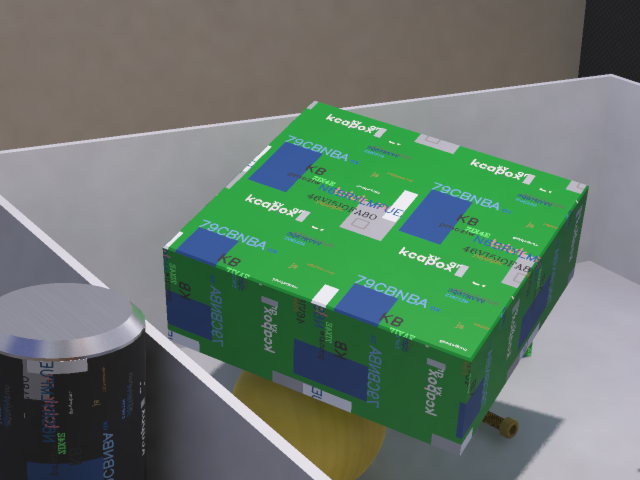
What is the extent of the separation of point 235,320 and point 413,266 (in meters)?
0.07

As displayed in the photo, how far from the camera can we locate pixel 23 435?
0.42 meters

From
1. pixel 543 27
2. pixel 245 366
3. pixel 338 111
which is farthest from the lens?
pixel 543 27

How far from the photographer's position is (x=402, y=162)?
1.924ft

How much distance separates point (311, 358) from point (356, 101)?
348.0cm

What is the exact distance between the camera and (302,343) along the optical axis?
0.53 meters

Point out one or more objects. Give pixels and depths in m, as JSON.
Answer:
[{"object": "box", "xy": [376, 271], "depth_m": 0.529}]

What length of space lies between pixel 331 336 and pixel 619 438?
0.632 ft

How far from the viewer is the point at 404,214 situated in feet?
1.83

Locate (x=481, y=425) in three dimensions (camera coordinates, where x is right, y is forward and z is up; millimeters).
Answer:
(76, 652, -87)

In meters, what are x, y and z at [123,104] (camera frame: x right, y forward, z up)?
(-0.498, 3.513, 0.343)

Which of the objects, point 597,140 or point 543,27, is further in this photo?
point 543,27

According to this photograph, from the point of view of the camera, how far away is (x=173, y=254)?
1.765ft

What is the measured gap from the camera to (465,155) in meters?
0.59

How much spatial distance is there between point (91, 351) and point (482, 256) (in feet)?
0.59

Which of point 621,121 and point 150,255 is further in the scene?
point 621,121

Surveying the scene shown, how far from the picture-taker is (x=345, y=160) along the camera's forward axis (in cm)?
58.7

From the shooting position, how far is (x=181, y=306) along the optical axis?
0.55 metres
